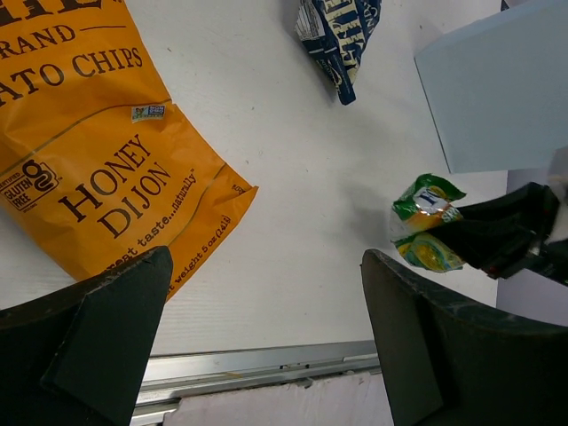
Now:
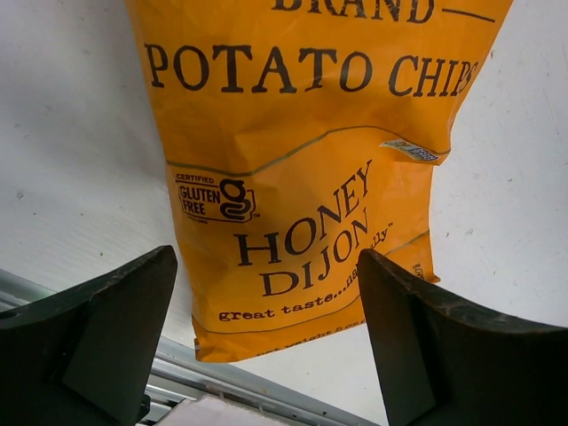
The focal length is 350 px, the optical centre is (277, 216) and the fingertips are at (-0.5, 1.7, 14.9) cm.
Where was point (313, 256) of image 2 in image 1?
[125, 193]
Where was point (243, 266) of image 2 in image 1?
[82, 221]
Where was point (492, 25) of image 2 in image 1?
[125, 28]
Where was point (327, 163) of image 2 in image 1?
[93, 139]
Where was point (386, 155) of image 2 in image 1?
[147, 128]
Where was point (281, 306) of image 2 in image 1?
[135, 240]
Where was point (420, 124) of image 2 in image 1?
[126, 89]
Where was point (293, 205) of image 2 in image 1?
[81, 164]
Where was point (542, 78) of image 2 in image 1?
[211, 46]
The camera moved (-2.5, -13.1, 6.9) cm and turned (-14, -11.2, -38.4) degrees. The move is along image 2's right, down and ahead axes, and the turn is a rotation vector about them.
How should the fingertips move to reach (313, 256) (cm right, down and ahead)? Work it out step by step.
Same point in image 1: (125, 193)
Lens distortion: small
Without the rotation = (125, 193) rotated by (14, 11.2, 38.4) degrees = (263, 42)
Shift in y = 42 - 256 = -214 px
Pixels from centre = 42 - 216 = -174 px
Depth = (focal length · move down - pixels from centre · move ahead) / shift = (350 · (-13.1) - (-174) · 6.9) / (-214) = (-4585 - (-1200.6)) / (-214) = -3384.4 / (-214) = 15.8 cm
Right of the camera = (x - centre x) · depth / focal length = (313 - 277) · 15.8 / 350 = 1.6 cm
Down from the camera = (y - centre y) · depth / focal length = (256 - 216) · 15.8 / 350 = 1.8 cm
From the fingertips = (right, down, depth) - fingertips = (1.6, 1.8, 15.8) - (-0.5, 1.7, 14.9) = (2.1, 0.1, 0.9) cm
Between the fingers? maybe
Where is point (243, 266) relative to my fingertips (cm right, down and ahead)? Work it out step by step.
Same point in image 1: (82, 221)
Lens distortion: small
Without the rotation = (82, 221) rotated by (14, 11.2, 38.4) degrees = (215, 42)
Shift in y = 42 - 266 = -224 px
Pixels from centre = 42 - 216 = -174 px
Depth = (focal length · move down - pixels from centre · move ahead) / shift = (350 · (-13.1) - (-174) · 6.9) / (-224) = (-4585 - (-1200.6)) / (-224) = -3384.4 / (-224) = 15.1 cm
Right of the camera = (x - centre x) · depth / focal length = (243 - 277) · 15.1 / 350 = -1.5 cm
Down from the camera = (y - centre y) · depth / focal length = (266 - 216) · 15.1 / 350 = 2.2 cm
From the fingertips = (right, down, depth) - fingertips = (-1.5, 2.2, 15.1) - (-0.5, 1.7, 14.9) = (-1.0, 0.5, 0.2) cm
Between the fingers? yes
